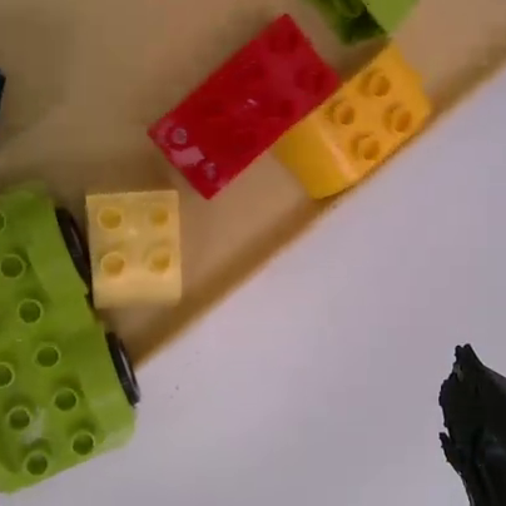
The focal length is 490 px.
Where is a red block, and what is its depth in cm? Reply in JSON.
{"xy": [277, 79], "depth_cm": 17.2}
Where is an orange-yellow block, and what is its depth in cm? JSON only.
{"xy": [380, 108], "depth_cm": 18.2}
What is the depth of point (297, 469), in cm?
23.0
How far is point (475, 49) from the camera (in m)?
0.205
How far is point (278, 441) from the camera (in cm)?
22.5
